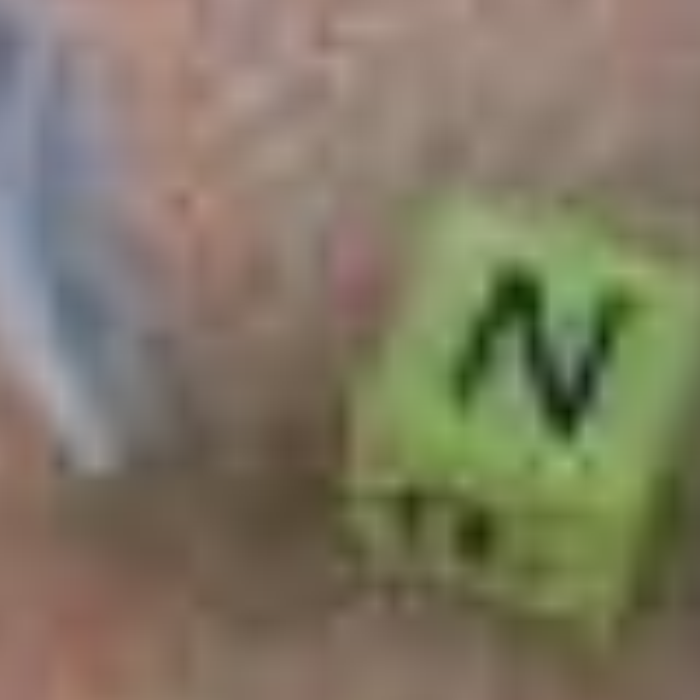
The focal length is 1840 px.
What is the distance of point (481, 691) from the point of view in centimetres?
22.7

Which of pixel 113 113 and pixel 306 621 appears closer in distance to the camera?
pixel 306 621

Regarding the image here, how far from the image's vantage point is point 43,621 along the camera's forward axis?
237 millimetres

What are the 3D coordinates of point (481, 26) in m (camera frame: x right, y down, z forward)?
(0.020, -0.050, 0.282)

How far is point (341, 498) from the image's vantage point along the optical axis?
0.242 m

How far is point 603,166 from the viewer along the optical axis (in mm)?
266

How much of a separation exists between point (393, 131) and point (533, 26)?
2.9 cm

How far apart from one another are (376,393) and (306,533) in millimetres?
31

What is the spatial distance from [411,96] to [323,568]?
0.254 ft

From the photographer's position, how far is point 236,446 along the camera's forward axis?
24.8 centimetres

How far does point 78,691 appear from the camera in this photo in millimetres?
232

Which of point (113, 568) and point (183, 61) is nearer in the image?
point (113, 568)

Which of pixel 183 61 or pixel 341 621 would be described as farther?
pixel 183 61

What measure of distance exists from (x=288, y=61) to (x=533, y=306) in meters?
0.079

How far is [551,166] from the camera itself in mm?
267

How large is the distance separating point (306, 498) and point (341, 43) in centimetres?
7.7

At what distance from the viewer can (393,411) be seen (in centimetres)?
21.5

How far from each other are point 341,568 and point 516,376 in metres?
0.039

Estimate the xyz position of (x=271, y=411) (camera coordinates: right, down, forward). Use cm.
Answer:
(-1.1, 0.8, 25.0)

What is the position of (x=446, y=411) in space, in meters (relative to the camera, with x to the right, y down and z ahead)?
(0.011, 0.007, 0.214)

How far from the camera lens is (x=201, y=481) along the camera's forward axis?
0.245m
